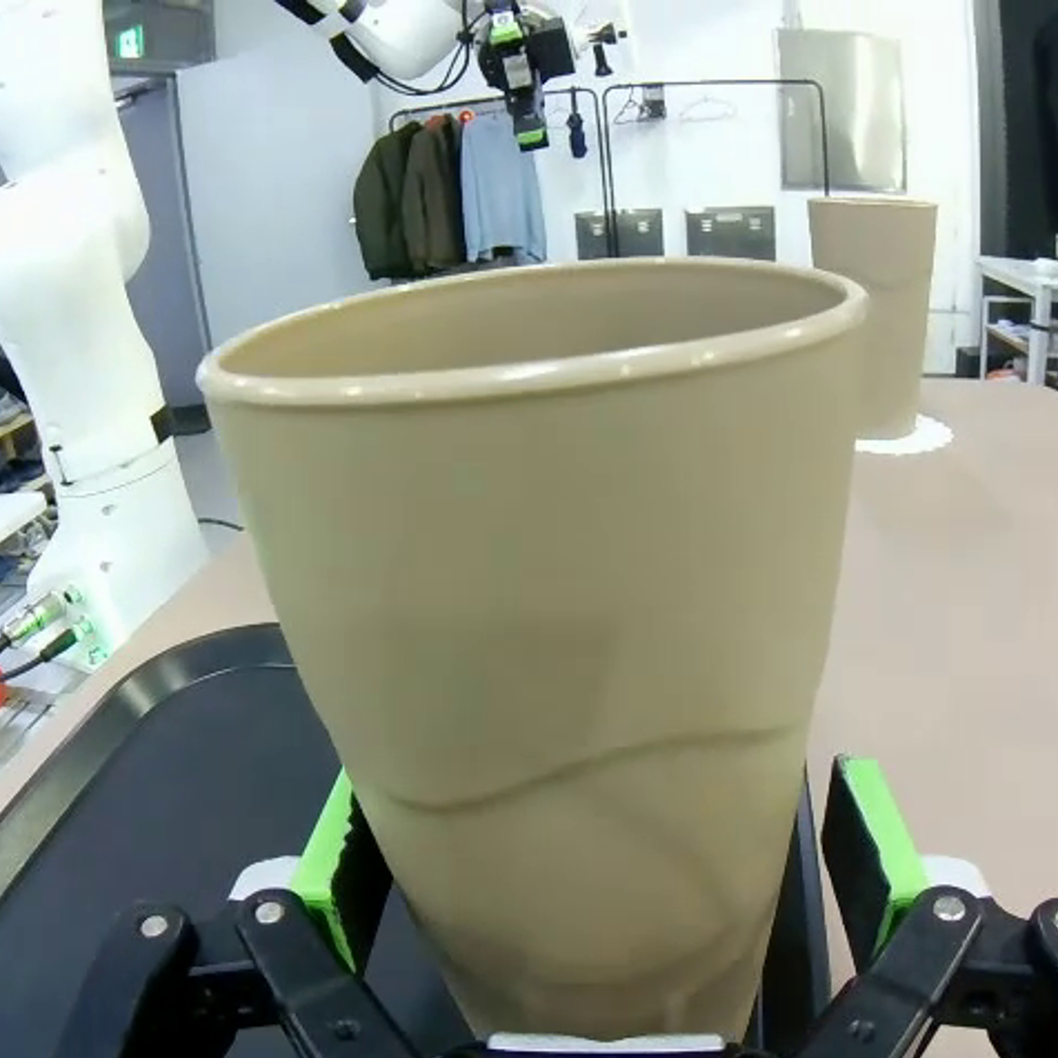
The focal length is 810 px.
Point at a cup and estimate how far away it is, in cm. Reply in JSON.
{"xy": [572, 645], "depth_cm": 7.0}
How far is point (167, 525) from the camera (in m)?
0.57
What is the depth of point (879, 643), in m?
0.30
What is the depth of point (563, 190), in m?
3.56
